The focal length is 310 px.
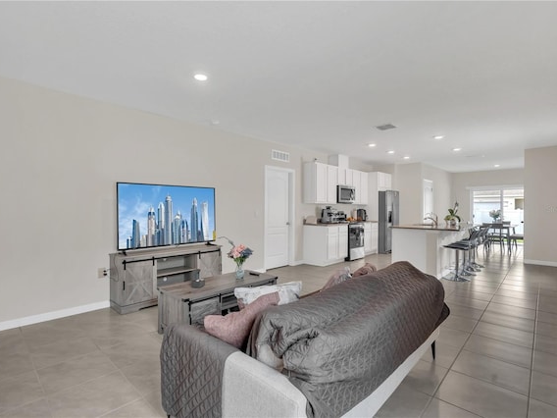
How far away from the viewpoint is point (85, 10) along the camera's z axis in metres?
2.08

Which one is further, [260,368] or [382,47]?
[382,47]

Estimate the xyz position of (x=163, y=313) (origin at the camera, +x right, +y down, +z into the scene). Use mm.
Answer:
(-1173, 1060, 3087)

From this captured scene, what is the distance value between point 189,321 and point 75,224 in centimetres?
196

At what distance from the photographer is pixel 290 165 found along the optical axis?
258 inches

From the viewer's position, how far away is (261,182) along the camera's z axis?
5878 millimetres

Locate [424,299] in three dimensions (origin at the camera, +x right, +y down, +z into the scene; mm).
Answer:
(988, 617, 2133)

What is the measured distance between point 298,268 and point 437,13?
5.02m

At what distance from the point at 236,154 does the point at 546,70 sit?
162 inches

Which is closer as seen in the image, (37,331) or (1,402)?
(1,402)

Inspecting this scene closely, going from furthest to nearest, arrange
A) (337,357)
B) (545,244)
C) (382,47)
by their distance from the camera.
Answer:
1. (545,244)
2. (382,47)
3. (337,357)

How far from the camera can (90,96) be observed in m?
3.63

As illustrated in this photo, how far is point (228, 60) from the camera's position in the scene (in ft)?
9.18

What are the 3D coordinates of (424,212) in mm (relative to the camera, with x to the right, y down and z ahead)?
(4333, 100, 9350)

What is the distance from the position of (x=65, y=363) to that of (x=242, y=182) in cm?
370

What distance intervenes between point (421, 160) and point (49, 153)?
8.33m

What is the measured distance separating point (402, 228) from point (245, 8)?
4783mm

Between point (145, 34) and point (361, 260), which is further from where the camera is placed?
point (361, 260)

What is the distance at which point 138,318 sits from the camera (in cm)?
352

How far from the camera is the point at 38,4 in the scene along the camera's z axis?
79.5 inches

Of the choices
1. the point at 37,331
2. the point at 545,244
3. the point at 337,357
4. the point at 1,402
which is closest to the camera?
the point at 337,357

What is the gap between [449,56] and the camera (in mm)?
2759

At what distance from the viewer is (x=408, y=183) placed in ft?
30.0
